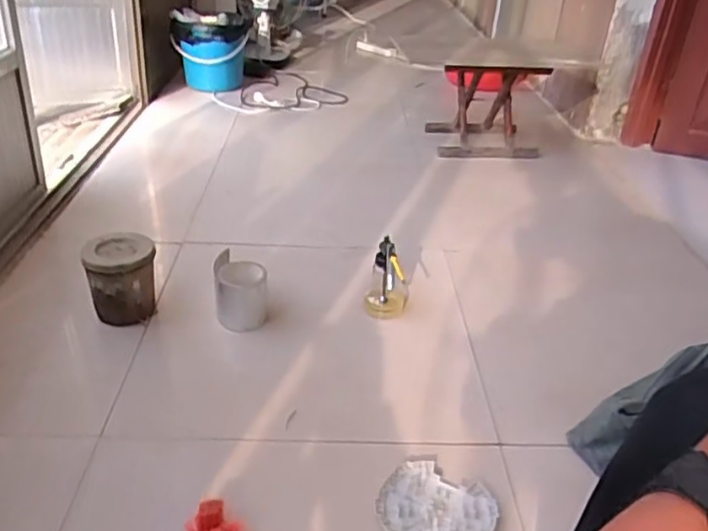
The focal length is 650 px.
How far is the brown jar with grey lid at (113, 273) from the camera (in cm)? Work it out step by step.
Edges: (118, 232), (118, 326)
True size: about 16.8 cm
Apparent size = 326 - 232 = 94 px
Depth = focal length * true size / apparent size = 650 * 16.8 / 94 = 116.2 cm
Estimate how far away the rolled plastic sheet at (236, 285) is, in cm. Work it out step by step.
Edges: (228, 248), (228, 330)
True size: about 15.7 cm
Apparent size = 330 - 248 = 82 px
Depth = focal length * true size / apparent size = 650 * 15.7 / 82 = 124.5 cm
